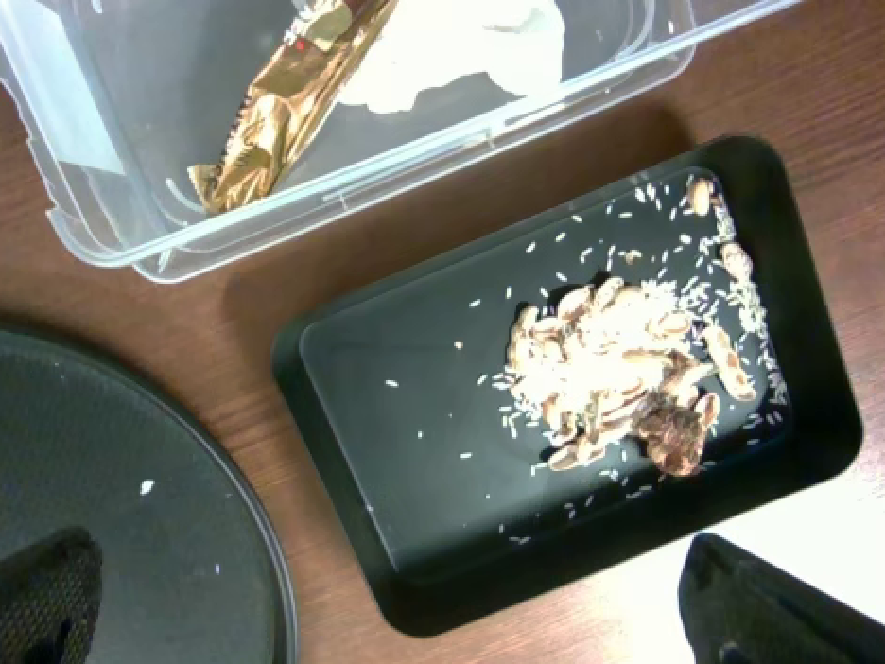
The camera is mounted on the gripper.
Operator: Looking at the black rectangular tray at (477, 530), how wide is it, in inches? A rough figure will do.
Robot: 7
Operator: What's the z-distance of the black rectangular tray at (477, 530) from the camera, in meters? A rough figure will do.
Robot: 0.36
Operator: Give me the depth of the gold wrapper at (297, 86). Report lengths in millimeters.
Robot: 283
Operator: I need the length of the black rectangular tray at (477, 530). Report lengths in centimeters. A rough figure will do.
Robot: 27
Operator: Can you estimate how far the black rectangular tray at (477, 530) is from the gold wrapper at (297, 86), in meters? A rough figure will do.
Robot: 0.26
